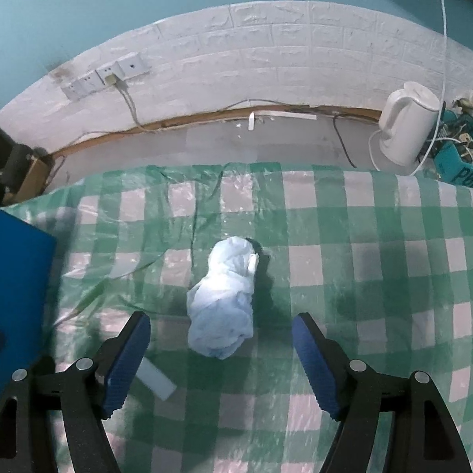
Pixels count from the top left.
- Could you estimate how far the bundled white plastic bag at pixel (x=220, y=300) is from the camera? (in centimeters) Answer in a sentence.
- From the lens, the bundled white plastic bag at pixel (x=220, y=300) is about 16.3cm away.
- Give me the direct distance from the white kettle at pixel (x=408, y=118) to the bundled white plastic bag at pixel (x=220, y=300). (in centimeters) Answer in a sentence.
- The bundled white plastic bag at pixel (x=220, y=300) lies at a distance from the white kettle at pixel (x=408, y=118) of about 68.2cm.
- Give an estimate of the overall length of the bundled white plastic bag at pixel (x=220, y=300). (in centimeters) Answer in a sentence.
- The estimate for the length of the bundled white plastic bag at pixel (x=220, y=300) is 9.2cm.
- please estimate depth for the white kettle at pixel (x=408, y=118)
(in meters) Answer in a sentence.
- Relative to the camera, the white kettle at pixel (x=408, y=118) sits at a depth of 0.417m.
